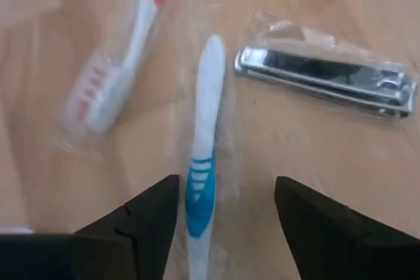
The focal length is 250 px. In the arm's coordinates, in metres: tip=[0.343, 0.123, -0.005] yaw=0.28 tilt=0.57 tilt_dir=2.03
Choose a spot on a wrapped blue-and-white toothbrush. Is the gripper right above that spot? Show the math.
Wrapped blue-and-white toothbrush: pixel (200, 162)
Going straight down, the gripper lands at: (233, 184)
Error right in the image ≈ -0.014 m
Error up in the image ≈ 0.009 m
Image right, in the arm's axes = (cos(yaw), sin(yaw)) = (cos(0.28), sin(0.28)) = (0.961, 0.276)
Image up, in the arm's axes = (-sin(yaw), cos(yaw)) = (-0.276, 0.961)
Move = error right × image right + error up × image up = -0.014 × (0.961, 0.276) + 0.009 × (-0.276, 0.961) = (-0.016, 0.005) m
Target = tip + move = (0.343, 0.123) + (-0.016, 0.005) = (0.327, 0.128) m
Distance to move = √((-0.016)² + 0.005²) = 0.017 m
Lined up (within 0.02 m)? 0.017 < 0.02, so yes
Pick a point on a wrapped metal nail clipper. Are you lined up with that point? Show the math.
Wrapped metal nail clipper: pixel (324, 74)
Going straight down, the gripper lands at: (233, 184)
Error right in the image ≈ 0.042 m
Error up in the image ≈ 0.049 m
Image right, in the arm's axes = (cos(yaw), sin(yaw)) = (cos(0.28), sin(0.28)) = (0.961, 0.276)
Image up, in the arm's axes = (-sin(yaw), cos(yaw)) = (-0.276, 0.961)
Move = error right × image right + error up × image up = 0.042 × (0.961, 0.276) + 0.049 × (-0.276, 0.961) = (0.027, 0.059) m
Target = tip + move = (0.343, 0.123) + (0.027, 0.059) = (0.370, 0.182) m
Distance to move = √(0.027² + 0.059²) = 0.065 m
Lined up (within 0.02 m)? 0.065 ≥ 0.02, so no
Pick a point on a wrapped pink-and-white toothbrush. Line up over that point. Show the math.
Wrapped pink-and-white toothbrush: pixel (106, 81)
Going straight down, the gripper lands at: (233, 184)
Error right in the image ≈ -0.059 m
Error up in the image ≈ 0.047 m
Image right, in the arm's axes = (cos(yaw), sin(yaw)) = (cos(0.28), sin(0.28)) = (0.961, 0.276)
Image up, in the arm's axes = (-sin(yaw), cos(yaw)) = (-0.276, 0.961)
Move = error right × image right + error up × image up = -0.059 × (0.961, 0.276) + 0.047 × (-0.276, 0.961) = (-0.070, 0.029) m
Target = tip + move = (0.343, 0.123) + (-0.070, 0.029) = (0.273, 0.152) m
Distance to move = √((-0.070)² + 0.029²) = 0.076 m
Lined up before moving (within 0.02 m)? 0.076 ≥ 0.02, so no
